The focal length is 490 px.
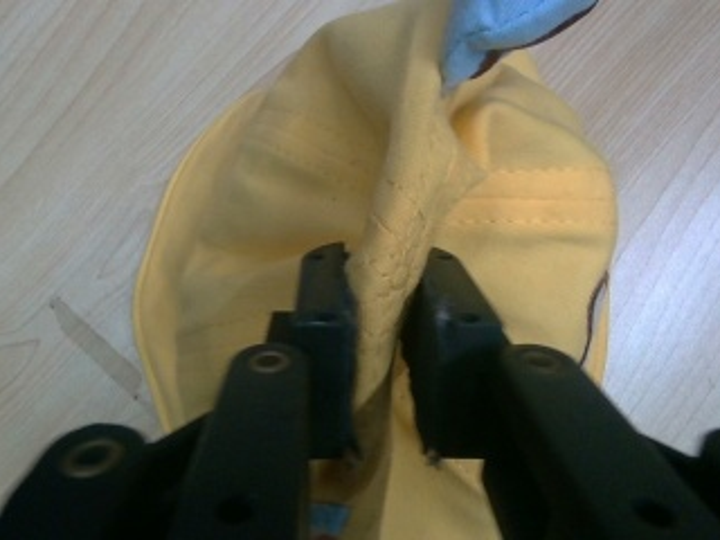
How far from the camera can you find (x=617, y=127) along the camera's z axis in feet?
0.686

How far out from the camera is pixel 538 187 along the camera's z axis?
12.6 cm

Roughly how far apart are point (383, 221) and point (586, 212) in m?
0.067

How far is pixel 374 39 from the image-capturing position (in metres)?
0.104

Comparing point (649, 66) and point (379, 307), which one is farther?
point (649, 66)

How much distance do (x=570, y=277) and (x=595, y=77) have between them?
128 mm

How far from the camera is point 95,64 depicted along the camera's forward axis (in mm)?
217

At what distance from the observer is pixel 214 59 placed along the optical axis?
21.6 cm

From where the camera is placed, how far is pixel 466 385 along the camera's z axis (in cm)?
7.8

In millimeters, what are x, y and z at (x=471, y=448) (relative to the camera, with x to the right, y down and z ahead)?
(18, 29, 80)

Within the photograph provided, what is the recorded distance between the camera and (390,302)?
8.8 cm

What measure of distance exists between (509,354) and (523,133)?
0.075m

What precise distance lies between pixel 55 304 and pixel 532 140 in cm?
19.9

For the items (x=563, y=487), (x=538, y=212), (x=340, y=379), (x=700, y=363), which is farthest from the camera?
(x=700, y=363)

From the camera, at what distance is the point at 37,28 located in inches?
8.63

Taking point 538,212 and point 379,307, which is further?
point 538,212

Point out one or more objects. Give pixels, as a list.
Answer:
- yellow hat (304,169)

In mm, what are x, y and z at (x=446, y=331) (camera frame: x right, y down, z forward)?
(13, 10, 78)
